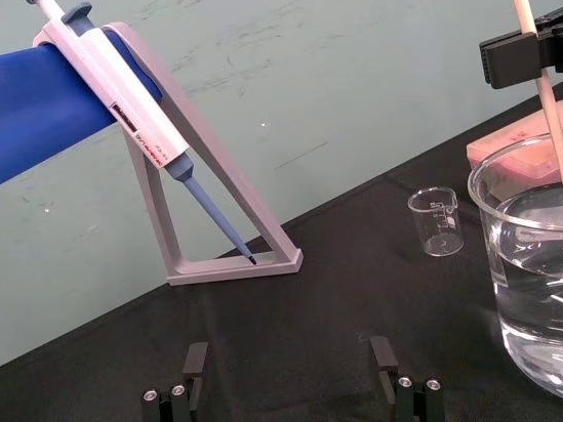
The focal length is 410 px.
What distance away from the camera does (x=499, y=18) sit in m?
0.81

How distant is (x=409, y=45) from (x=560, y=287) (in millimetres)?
701

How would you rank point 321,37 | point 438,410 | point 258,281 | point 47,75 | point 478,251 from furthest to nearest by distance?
point 321,37
point 258,281
point 478,251
point 47,75
point 438,410

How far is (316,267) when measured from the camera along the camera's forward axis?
392 millimetres

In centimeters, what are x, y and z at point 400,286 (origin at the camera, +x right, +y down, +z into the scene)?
(9.6, 6.1, 33.2)

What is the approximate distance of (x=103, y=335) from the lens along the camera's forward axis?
1.396ft

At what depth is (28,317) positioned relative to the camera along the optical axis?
29.85 inches

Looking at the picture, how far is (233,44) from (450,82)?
0.47m

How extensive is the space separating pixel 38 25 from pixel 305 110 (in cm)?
43.9

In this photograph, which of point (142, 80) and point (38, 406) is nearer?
point (142, 80)

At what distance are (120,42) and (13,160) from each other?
0.370 ft

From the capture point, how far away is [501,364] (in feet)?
0.82

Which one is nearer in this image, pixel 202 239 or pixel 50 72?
pixel 50 72

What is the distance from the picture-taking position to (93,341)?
421mm

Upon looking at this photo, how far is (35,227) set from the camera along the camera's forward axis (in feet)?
2.22

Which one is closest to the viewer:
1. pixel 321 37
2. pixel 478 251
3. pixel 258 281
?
pixel 478 251

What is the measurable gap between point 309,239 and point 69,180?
0.45m

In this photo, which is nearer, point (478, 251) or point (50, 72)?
point (50, 72)

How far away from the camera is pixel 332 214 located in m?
0.45

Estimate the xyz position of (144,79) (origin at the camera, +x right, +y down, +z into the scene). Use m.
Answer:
(-0.104, -0.100, 0.303)

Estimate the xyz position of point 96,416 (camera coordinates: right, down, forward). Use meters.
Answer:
(-0.151, 0.169, 0.332)

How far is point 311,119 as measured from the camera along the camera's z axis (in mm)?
766

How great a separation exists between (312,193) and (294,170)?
2.58 inches
